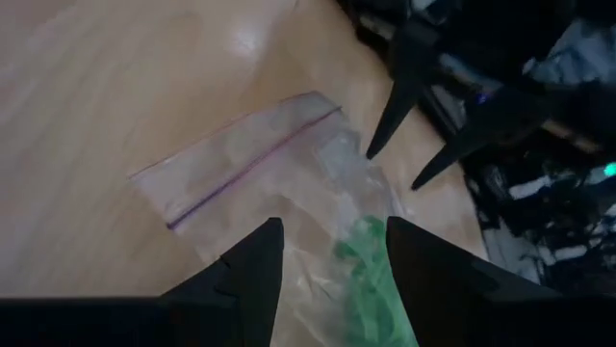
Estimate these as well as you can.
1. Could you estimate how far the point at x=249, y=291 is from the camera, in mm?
65 mm.
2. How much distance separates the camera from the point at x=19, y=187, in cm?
7.7 cm.
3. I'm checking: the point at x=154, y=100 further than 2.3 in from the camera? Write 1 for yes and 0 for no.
1
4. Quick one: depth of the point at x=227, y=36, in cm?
16.1 cm.
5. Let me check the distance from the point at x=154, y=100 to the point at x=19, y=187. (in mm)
51 mm.
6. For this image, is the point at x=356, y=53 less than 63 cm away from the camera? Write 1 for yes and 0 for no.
1
